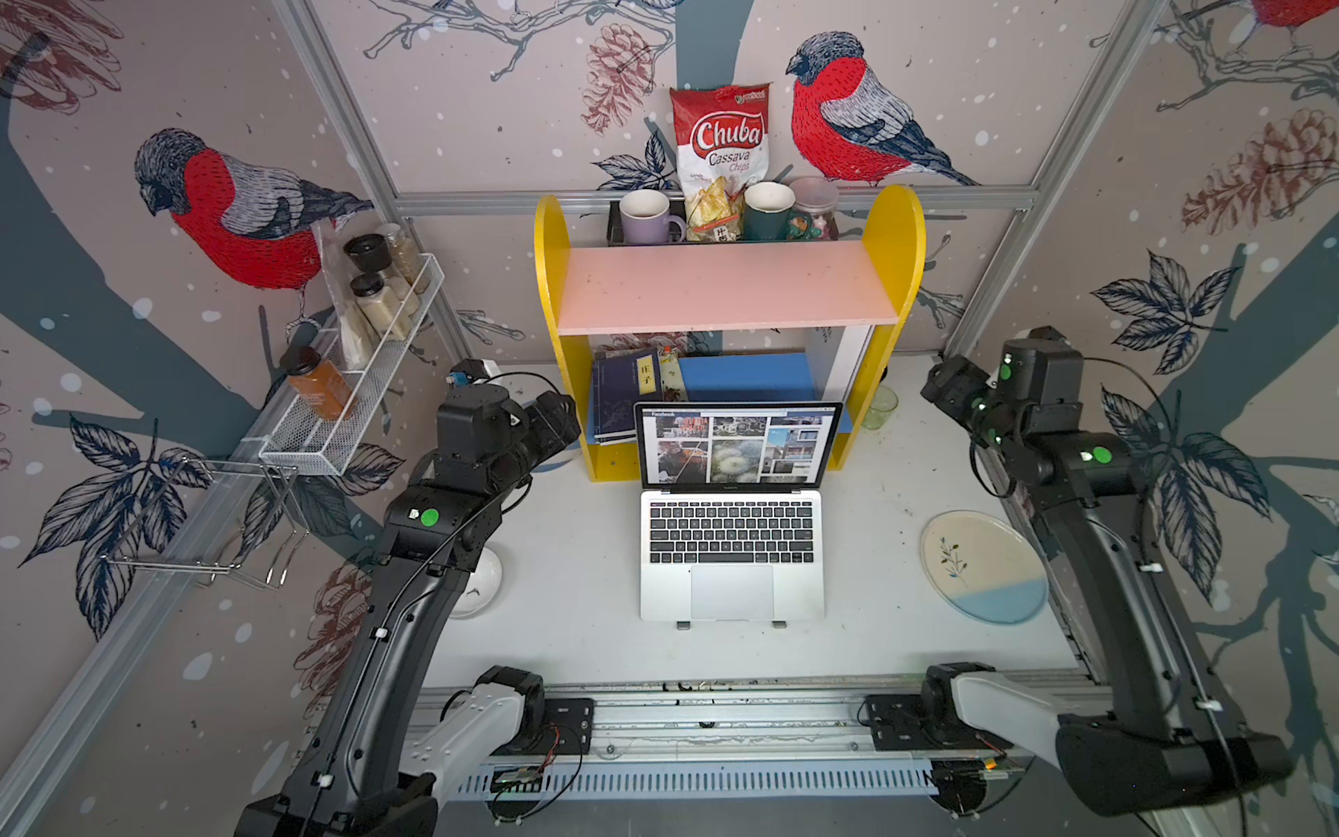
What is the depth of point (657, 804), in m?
0.697
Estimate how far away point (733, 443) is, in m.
0.779
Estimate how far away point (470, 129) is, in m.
0.884
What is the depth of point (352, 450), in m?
0.684
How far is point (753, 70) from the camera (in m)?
0.818
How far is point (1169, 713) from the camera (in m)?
0.371
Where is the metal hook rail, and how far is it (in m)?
(211, 519), 0.568 m
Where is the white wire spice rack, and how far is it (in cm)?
(312, 431), 71.1 cm
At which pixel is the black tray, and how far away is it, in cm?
(688, 241), 88.6 cm
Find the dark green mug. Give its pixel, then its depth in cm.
(769, 203), 85.9 cm
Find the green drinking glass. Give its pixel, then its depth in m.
(874, 418), 1.082 m
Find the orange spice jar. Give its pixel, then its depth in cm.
(314, 379), 66.4 cm
